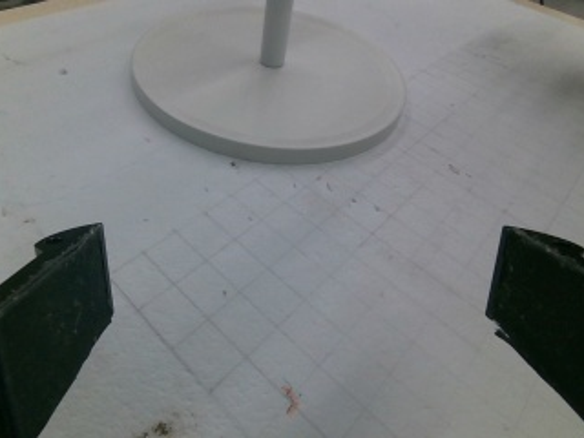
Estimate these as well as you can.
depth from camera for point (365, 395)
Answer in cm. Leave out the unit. 16.3
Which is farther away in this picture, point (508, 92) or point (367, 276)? point (508, 92)
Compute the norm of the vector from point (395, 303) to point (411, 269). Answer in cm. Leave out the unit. 2.5
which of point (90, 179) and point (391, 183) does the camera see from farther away point (391, 183)
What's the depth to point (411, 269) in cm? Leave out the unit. 21.0
